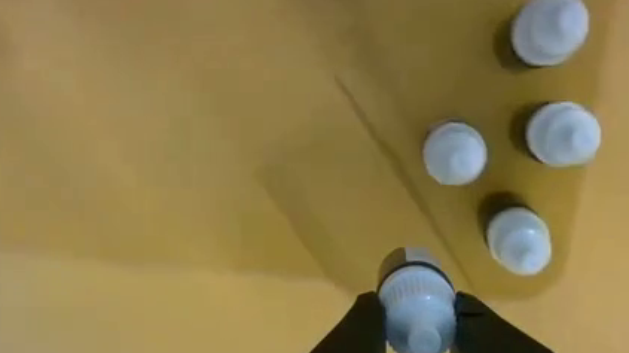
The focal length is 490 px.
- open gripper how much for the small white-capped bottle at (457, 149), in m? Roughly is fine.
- 0.02m.
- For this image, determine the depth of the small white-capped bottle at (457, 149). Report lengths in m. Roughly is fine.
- 0.13m.
